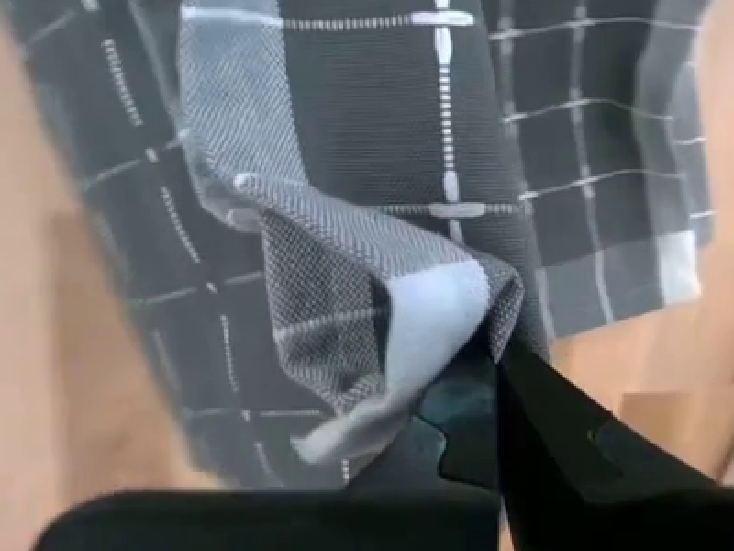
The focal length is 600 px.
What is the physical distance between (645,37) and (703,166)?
7.4 centimetres

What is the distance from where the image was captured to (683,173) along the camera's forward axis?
0.875 ft

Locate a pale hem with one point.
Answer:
(446,318)

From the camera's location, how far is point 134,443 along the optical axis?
0.875ft

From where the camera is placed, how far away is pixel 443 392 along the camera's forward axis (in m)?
0.08

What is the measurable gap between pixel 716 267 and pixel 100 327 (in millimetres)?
291

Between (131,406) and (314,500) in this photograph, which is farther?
(131,406)

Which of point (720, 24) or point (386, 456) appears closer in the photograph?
point (386, 456)

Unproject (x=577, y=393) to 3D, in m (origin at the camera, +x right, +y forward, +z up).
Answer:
(0.030, 0.081, -0.017)

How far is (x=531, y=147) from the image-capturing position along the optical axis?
25.0 cm

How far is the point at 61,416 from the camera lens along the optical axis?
10.18 inches

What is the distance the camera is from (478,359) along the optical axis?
9.6 cm

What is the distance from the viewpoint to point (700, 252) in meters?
0.29

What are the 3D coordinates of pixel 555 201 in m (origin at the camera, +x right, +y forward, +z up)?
(0.083, 0.257, 0.033)

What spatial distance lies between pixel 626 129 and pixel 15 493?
30.3cm

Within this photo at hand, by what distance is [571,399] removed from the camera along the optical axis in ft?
0.26

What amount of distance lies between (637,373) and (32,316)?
0.916ft
